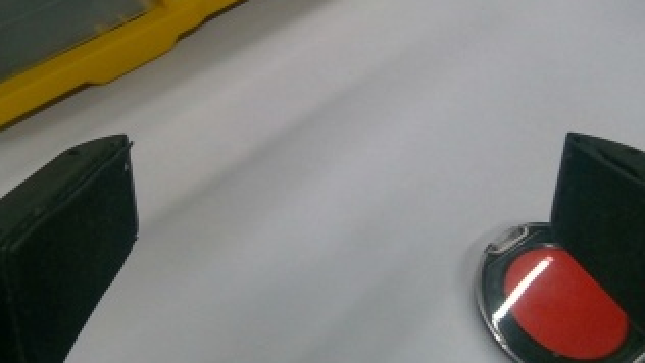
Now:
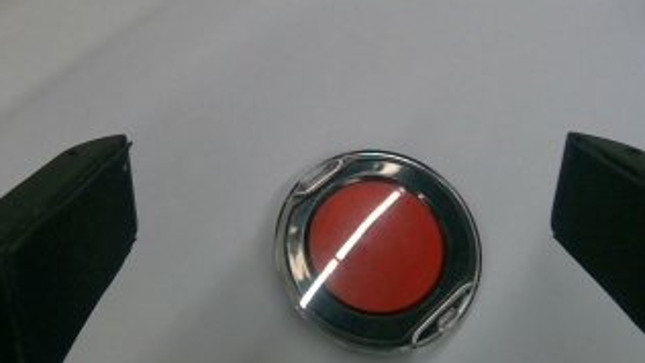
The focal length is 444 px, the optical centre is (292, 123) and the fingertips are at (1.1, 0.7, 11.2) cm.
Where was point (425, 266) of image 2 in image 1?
[611, 325]
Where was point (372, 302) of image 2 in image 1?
[566, 349]
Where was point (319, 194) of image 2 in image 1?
[509, 254]
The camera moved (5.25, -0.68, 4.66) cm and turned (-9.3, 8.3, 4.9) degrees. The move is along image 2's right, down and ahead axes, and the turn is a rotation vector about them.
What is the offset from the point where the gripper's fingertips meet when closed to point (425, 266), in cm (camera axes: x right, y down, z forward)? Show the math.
Same point in image 1: (611, 325)
Lens distortion: small
Corrected for the turn = (611, 325) rotated by (9.3, -8.3, -4.9) degrees = (520, 209)
Shift in x = 520 - 425 = 95 px
Pixels from centre = 520 - 292 = 228 px
Depth = (focal length · move right - pixels from centre · move ahead) / shift = (444 · 5.25 - 228 · 4.66) / 95 = (2331 - 1062.48) / 95 = 1268.52 / 95 = 13.4 cm
Right of the camera = (x - centre x) · depth / focal length = (425 - 292) · 13.4 / 444 = 4.0 cm
Down from the camera = (y - centre y) · depth / focal length = (266 - 123) · 13.4 / 444 = 4.3 cm
Offset = (right, down, depth) - fingertips = (4.0, 4.3, 13.4) - (1.1, 0.7, 11.2) = (2.9, 3.6, 2.2) cm
Would closing now pinch that exact spot? no
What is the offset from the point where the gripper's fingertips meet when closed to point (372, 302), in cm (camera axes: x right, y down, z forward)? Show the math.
Same point in image 1: (566, 349)
Lens distortion: small
Corrected for the turn = (566, 349) rotated by (9.3, -8.3, -4.9) degrees = (484, 234)
Shift in x = 484 - 372 = 112 px
Pixels from centre = 484 - 292 = 192 px
Depth = (focal length · move right - pixels from centre · move ahead) / shift = (444 · 5.25 - 192 · 4.66) / 112 = (2331 - 894.72) / 112 = 1436.28 / 112 = 12.8 cm
Right of the camera = (x - centre x) · depth / focal length = (372 - 292) · 12.8 / 444 = 2.3 cm
Down from the camera = (y - centre y) · depth / focal length = (302 - 123) · 12.8 / 444 = 5.2 cm
Offset = (right, down, depth) - fingertips = (2.3, 5.2, 12.8) - (1.1, 0.7, 11.2) = (1.2, 4.5, 1.6) cm
Would closing now pinch that exact spot? no
